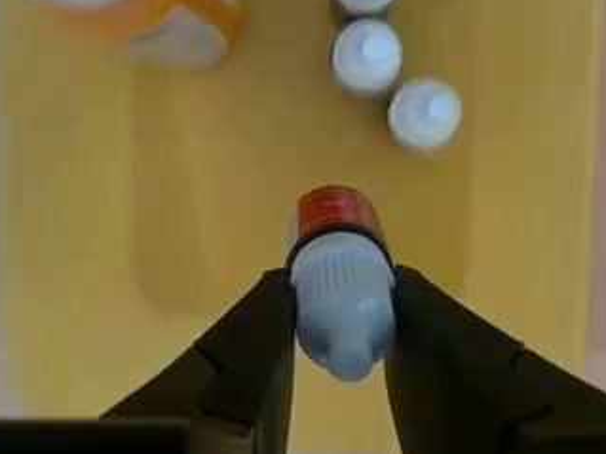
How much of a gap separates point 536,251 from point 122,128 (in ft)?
0.481

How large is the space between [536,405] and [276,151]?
15.5cm

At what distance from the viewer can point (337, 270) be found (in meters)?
0.094

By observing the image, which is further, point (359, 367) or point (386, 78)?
point (386, 78)

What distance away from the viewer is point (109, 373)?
218 mm

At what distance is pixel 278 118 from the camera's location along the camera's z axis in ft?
0.676

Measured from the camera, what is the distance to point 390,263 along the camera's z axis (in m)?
0.104

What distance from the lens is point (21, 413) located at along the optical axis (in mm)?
221

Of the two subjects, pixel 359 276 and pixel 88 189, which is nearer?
pixel 359 276

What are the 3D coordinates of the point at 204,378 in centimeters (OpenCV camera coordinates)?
(-1.1, 1.6, 6.7)

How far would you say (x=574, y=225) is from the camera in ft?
0.683

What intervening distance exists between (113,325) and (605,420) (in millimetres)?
184

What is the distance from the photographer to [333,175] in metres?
0.208

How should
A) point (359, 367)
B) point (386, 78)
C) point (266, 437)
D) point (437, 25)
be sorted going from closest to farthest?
point (266, 437) → point (359, 367) → point (386, 78) → point (437, 25)

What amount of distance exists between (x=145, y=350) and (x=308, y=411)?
6.1cm

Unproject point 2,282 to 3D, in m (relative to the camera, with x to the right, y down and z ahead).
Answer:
(-0.106, 0.019, 0.215)

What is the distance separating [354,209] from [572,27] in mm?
133

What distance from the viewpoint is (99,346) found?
0.713ft

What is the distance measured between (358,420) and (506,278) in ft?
0.232

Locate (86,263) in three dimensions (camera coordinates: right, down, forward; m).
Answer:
(-0.076, 0.012, 0.214)

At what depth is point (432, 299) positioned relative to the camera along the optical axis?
3.62 inches

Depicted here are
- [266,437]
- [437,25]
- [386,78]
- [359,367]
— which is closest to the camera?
[266,437]

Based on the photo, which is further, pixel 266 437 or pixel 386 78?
pixel 386 78
